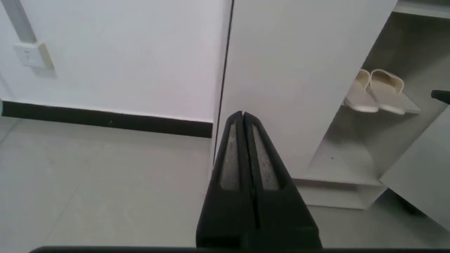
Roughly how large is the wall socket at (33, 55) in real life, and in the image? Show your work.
Real size ≈ 5.9 cm
Edge pixels: (33, 43), (33, 66)
Size in pixels = 66 − 43 = 23 px
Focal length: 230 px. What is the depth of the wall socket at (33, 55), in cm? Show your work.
Distance from the camera = focal length × real size / size in pixels = 230 × 5.9 / 23 = 59.0 cm
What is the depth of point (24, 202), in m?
0.534
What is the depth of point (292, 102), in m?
0.403
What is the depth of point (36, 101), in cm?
67.1
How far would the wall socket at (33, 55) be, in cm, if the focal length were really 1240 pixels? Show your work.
Distance from the camera = focal length × real size / size in pixels = 1240 × 5.9 / 23 = 318.1 cm
